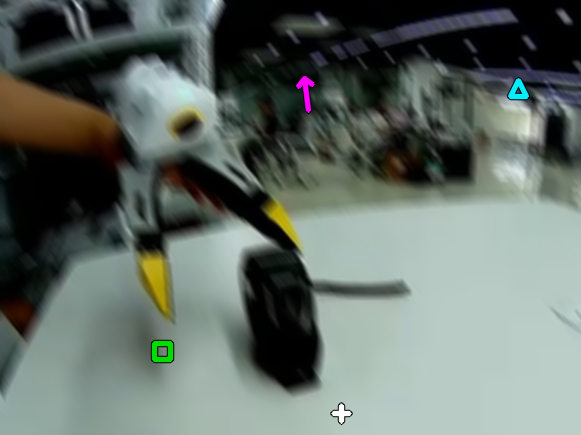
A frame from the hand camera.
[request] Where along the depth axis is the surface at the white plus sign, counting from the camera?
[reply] 0.23 m
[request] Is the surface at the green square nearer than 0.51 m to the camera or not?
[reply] yes
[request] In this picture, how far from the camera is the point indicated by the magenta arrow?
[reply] 6.16 m
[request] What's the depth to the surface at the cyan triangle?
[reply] 5.42 m
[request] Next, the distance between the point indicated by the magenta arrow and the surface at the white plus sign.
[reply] 6.48 m
